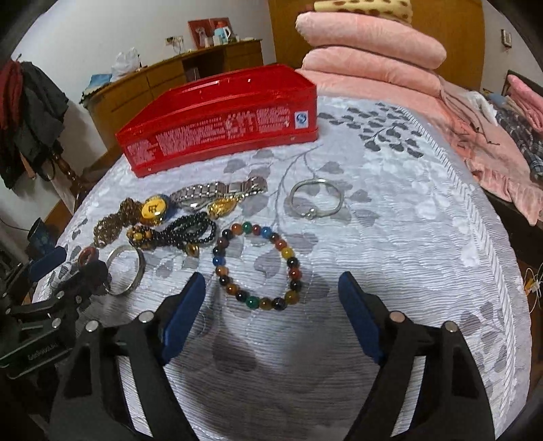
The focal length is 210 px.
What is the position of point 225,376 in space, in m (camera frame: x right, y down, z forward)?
(-0.026, 0.086, 0.091)

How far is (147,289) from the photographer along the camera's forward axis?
0.13 metres

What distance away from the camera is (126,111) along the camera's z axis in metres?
1.04

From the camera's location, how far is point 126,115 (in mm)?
1060

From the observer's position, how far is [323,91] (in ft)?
1.98

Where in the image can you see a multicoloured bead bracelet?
[257,265]

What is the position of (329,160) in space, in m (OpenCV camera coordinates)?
(0.058, -0.063, 0.202)

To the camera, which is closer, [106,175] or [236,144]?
[236,144]

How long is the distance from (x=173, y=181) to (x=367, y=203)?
19.9 cm

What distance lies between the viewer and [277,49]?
2.83 m

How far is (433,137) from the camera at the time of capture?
22.8 cm

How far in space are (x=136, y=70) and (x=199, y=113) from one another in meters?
1.64

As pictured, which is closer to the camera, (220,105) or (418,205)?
(418,205)

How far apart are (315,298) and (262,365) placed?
51 millimetres

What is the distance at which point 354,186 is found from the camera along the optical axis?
17.5 cm

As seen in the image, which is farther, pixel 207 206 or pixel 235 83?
pixel 235 83

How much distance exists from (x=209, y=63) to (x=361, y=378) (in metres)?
2.51

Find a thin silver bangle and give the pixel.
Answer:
[316, 200]

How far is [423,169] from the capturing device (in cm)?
18.1

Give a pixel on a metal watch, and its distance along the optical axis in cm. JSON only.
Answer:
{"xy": [216, 192], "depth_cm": 18.1}
